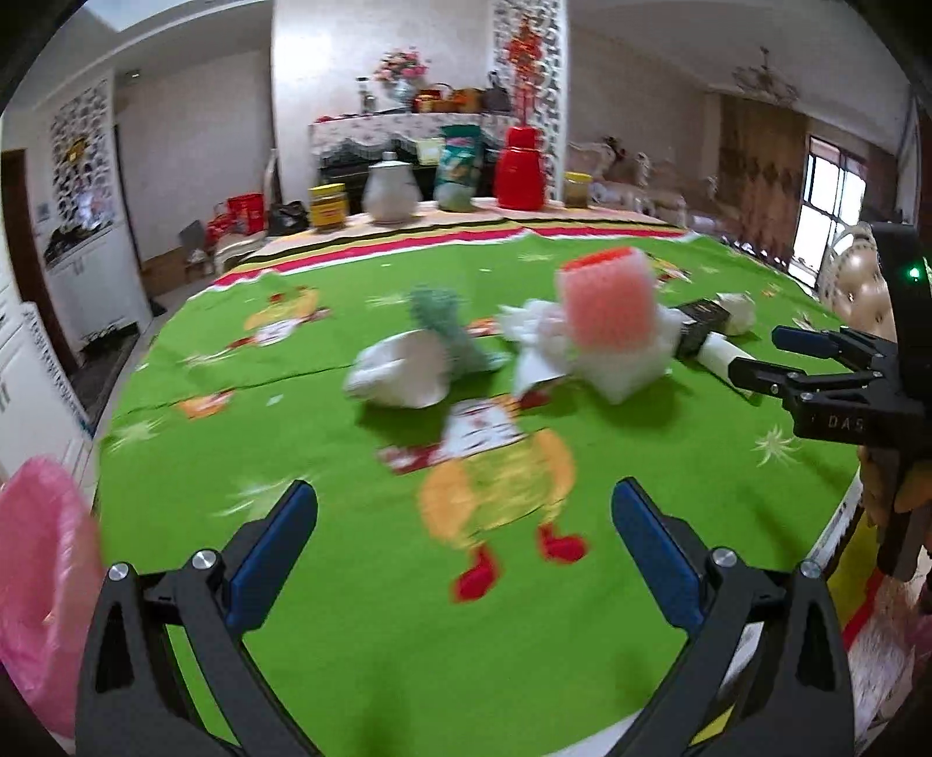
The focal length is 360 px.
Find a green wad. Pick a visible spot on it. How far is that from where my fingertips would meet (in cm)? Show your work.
Where the fingertips would meet: at (464, 476), depth ≈ 13.1 cm
Green wad: at (448, 326), depth ≈ 25.4 cm
Ahead = object depth - fingertip depth = 25.4 - 13.1 = 12.3 cm
Right of the fingertips ≈ -1.2 cm
Down from the fingertips ≈ -7.5 cm
Total distance = √(ahead² + right² + down²) = √(12.3² + (-1.2)² + (-7.5)²) = 14.5 cm
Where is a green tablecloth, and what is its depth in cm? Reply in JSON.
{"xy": [349, 583], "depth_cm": 15.5}
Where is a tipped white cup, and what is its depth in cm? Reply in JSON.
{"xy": [401, 373], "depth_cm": 22.4}
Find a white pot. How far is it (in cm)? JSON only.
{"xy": [389, 193], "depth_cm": 69.2}
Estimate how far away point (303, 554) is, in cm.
16.6
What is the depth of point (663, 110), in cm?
298.2
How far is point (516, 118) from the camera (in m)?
2.262
